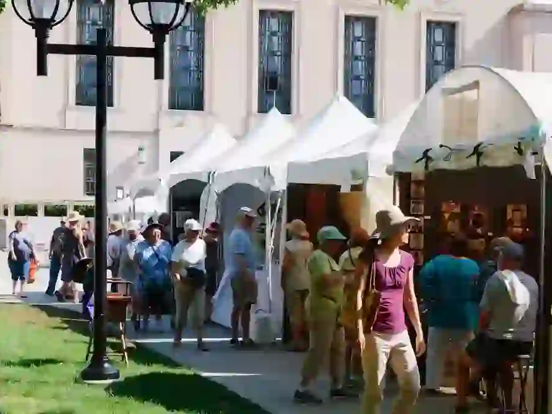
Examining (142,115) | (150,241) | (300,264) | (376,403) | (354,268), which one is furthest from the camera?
(142,115)

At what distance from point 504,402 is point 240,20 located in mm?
25078

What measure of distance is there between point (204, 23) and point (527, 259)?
22.8 meters

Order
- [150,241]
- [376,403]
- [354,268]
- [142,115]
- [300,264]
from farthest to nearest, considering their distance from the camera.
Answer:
[142,115] → [150,241] → [300,264] → [354,268] → [376,403]

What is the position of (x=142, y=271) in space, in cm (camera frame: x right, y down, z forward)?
(-188, 91, 1427)

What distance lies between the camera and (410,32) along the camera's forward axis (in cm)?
3309

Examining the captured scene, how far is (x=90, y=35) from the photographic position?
30.8 metres

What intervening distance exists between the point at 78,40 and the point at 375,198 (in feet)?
70.1

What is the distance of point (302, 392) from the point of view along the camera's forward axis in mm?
9325

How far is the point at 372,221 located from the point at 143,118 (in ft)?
68.3

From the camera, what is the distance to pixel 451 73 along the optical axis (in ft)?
31.7

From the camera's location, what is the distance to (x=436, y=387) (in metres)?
9.62

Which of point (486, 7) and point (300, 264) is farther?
point (486, 7)

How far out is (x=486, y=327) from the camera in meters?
7.79

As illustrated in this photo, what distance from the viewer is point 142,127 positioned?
102 feet

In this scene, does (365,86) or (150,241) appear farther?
(365,86)

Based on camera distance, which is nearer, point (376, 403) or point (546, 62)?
point (376, 403)

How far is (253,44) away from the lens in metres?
31.7

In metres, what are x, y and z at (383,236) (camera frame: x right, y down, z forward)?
(0.74, 0.20, 6.91)

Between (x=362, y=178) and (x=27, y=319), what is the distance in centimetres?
758

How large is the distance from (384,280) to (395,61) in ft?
87.5

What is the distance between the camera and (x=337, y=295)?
30.1ft

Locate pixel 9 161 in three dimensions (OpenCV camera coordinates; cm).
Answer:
(-794, -134, 3030)
